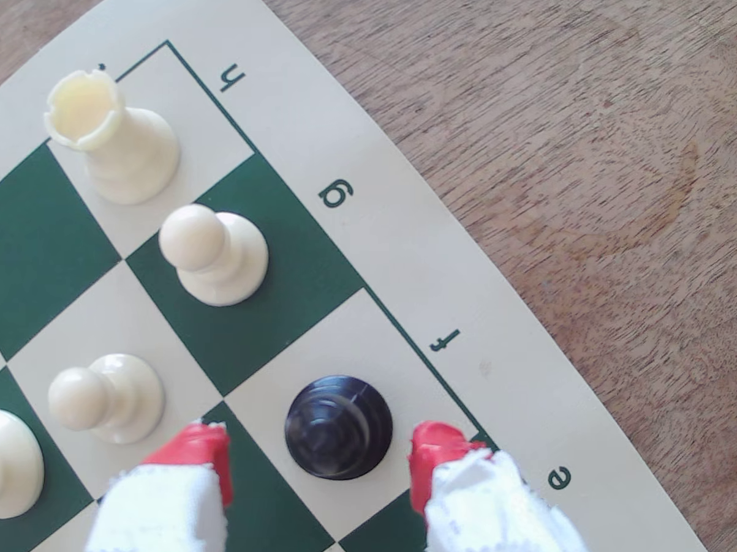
Query: For this image, determine the depth of pixel (207, 283). Reply in plain English.
Result: About 149 millimetres from the camera.
Query: How far apart are the bishop near (339, 428) and pixel (27, 541) in real space, point to point? Reply in plain English.
Result: 80 millimetres or so.
Query: Find a rook. Give the pixel, then the depth in millimeters.
Result: (108, 135), 131 millimetres
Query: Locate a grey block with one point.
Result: I can't see the grey block here.
